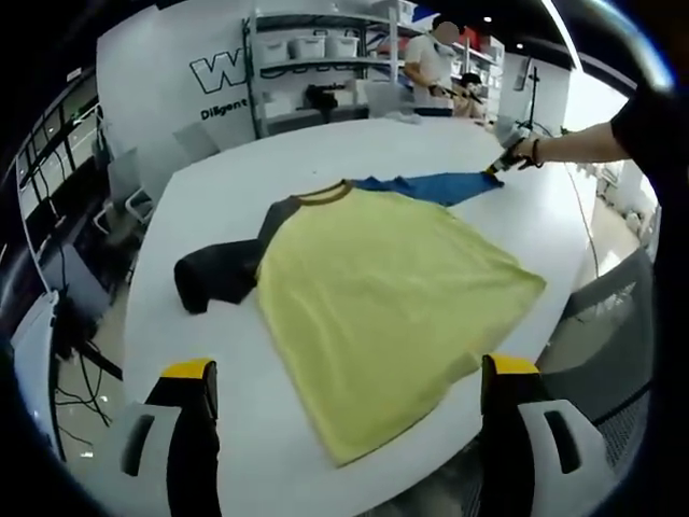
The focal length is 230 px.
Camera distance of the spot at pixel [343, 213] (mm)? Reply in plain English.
The spot at pixel [343, 213] sits 400 mm from the camera.
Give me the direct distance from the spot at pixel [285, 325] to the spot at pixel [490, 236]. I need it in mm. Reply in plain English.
A straight line from the spot at pixel [285, 325] to the spot at pixel [490, 236] would be 358 mm long.
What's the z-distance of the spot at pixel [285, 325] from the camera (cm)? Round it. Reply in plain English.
The range from the camera to the spot at pixel [285, 325] is 25 cm.
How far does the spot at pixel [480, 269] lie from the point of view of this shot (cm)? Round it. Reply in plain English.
The depth of the spot at pixel [480, 269] is 29 cm.
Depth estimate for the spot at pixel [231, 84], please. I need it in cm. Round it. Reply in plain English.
The distance between the lens and the spot at pixel [231, 84] is 167 cm.
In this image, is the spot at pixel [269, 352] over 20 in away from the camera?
no
